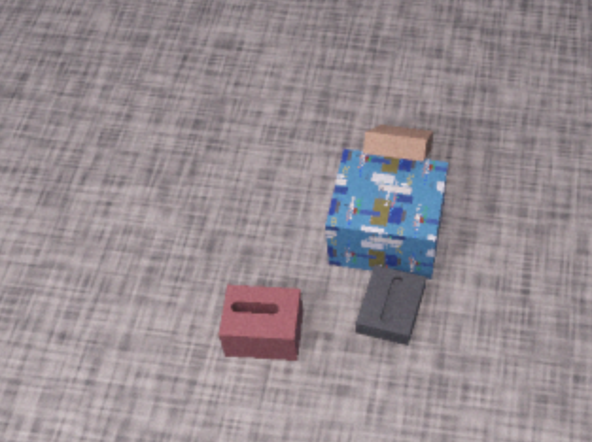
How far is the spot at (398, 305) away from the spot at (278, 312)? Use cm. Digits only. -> 11.1
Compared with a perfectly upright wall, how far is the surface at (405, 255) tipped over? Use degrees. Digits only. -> 0
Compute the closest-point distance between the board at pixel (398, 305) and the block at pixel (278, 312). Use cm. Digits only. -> 5.1
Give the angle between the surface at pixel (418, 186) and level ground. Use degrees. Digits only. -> 0
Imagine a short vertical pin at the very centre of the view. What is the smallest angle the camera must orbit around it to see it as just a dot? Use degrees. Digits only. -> 35
